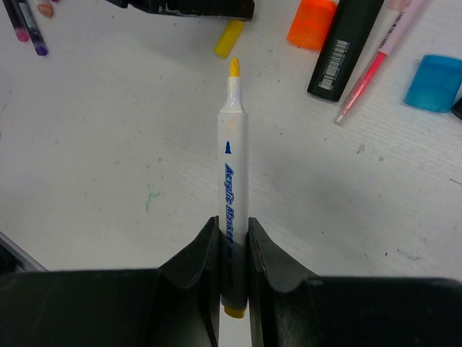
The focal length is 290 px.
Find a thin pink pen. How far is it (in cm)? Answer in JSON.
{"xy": [403, 23], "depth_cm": 18.1}
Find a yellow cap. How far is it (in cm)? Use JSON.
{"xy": [234, 27], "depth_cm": 22.3}
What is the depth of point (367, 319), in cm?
3.1
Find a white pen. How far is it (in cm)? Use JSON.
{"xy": [233, 118], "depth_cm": 10.6}
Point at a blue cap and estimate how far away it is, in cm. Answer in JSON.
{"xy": [437, 82], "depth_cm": 17.3}
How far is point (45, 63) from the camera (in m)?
0.30
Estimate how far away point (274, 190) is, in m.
0.23
